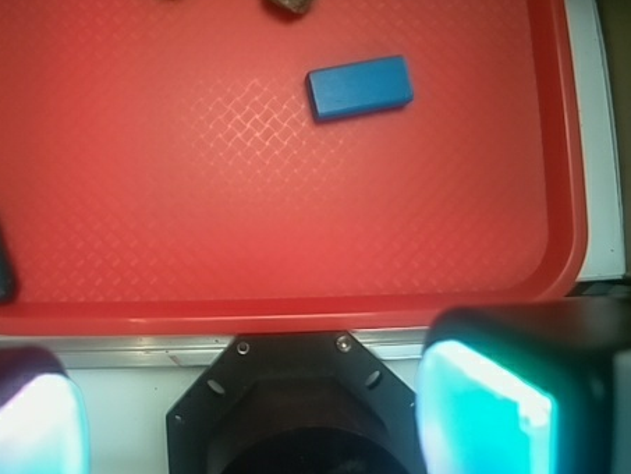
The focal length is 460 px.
How far are the small bright blue rectangular block located at x=360, y=87 and the red plastic tray located at x=252, y=220 from each other?
106 mm

Quick one: depth of the spot at pixel x=80, y=53?
272 mm

Work out how far the small bright blue rectangular block located at x=360, y=87 is from the camera's viewpoint.
283 mm

Next: the spot at pixel x=514, y=36 or the spot at pixel x=181, y=321, which is closer to the camera?
the spot at pixel x=181, y=321

I need to know if the spot at pixel x=81, y=80 is closer than 600 mm to the camera.
yes

Give the depth of the spot at pixel x=617, y=123 relative to the camera.
317 mm

Distance of the spot at pixel x=81, y=80 relative to the spot at pixel x=514, y=36?
289 mm

How far does the spot at pixel x=181, y=321 sit from the spot at pixel x=617, y=123?
314 mm

